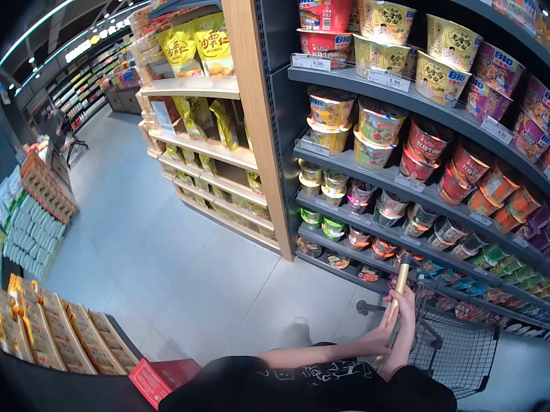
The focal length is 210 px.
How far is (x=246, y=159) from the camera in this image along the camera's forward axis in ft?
2.715

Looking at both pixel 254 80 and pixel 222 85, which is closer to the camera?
pixel 254 80

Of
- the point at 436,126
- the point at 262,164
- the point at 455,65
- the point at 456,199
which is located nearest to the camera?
the point at 455,65

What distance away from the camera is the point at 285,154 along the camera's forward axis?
2.391 feet

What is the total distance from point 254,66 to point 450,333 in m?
1.401

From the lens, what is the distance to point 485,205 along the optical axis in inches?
15.47

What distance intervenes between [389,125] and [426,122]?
0.122 m

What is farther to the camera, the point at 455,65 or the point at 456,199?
the point at 456,199

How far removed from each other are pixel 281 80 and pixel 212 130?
0.584 meters

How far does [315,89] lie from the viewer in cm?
54.5

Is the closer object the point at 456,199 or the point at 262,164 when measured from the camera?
the point at 456,199

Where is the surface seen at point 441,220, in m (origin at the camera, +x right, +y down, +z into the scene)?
(0.662, 0.056, 0.653)

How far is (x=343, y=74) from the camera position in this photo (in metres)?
0.427

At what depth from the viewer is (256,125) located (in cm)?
58.5

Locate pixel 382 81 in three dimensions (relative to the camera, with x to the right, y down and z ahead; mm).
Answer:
(243, -291, 378)

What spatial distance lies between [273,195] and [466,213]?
29.07 inches

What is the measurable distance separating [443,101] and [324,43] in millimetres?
311

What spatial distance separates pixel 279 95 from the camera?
0.533m

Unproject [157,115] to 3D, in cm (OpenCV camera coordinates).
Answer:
(-65.7, -49.5, 96.3)

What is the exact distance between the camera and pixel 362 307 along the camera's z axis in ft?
3.605

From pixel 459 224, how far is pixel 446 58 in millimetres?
571

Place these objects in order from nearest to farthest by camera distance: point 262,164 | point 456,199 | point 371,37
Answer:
point 371,37
point 456,199
point 262,164

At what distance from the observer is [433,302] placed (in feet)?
3.217
